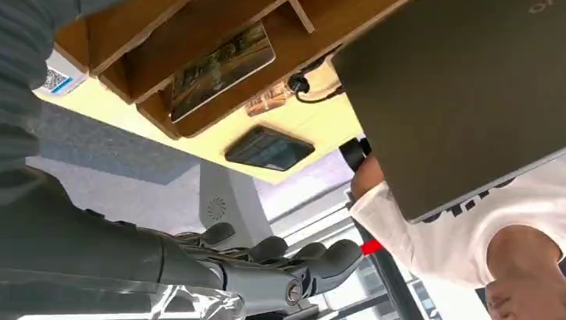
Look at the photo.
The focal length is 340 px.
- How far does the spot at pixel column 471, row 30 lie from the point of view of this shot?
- 28.4 centimetres from the camera.
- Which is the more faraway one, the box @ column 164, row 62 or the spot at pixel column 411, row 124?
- the spot at pixel column 411, row 124
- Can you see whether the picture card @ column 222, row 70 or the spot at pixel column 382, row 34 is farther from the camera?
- The spot at pixel column 382, row 34 is further.
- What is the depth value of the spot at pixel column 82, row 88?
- 30.3 centimetres from the camera.
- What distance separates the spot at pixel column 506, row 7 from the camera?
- Around 27.5 centimetres.
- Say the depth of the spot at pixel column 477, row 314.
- Somewhere near 303.9 centimetres.
